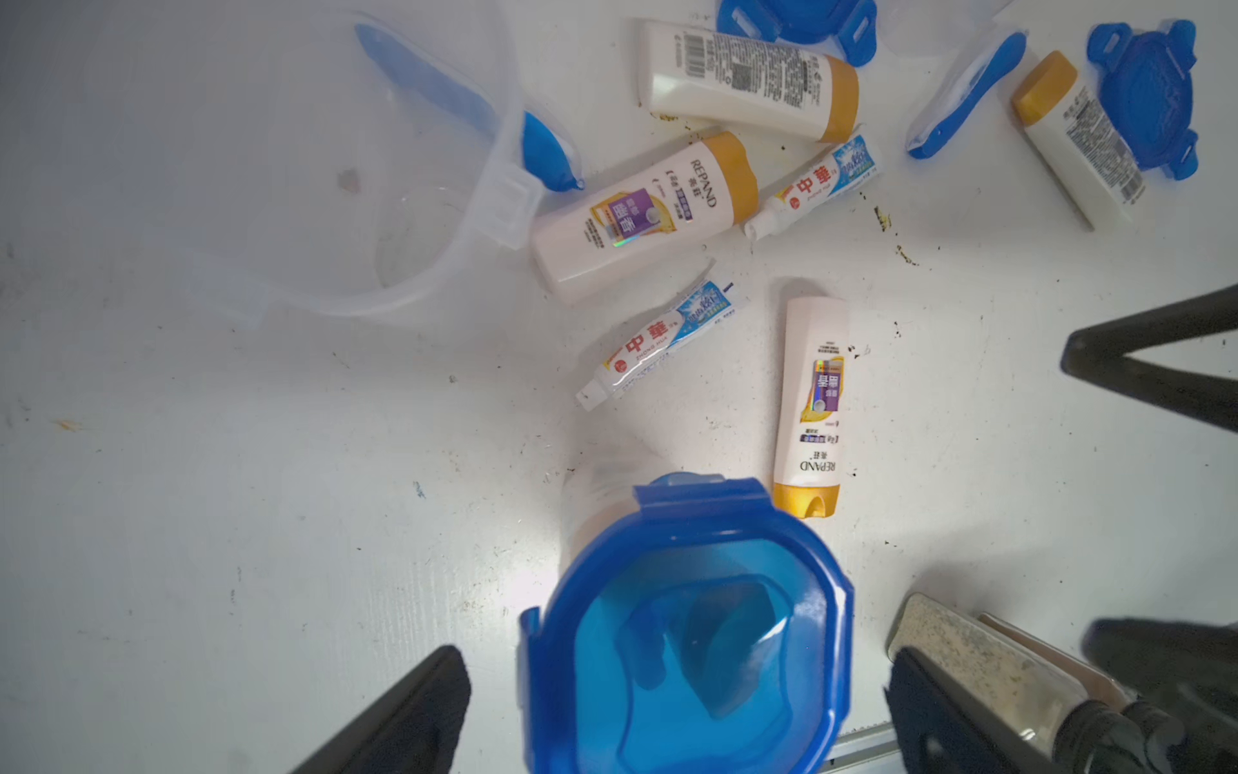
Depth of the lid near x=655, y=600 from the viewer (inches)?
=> 4.2 in
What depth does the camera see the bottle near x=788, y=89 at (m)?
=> 0.231 m
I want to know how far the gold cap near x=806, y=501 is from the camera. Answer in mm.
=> 259 mm
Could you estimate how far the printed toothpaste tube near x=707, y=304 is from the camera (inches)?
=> 9.5 in
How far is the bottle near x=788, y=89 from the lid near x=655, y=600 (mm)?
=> 250 mm
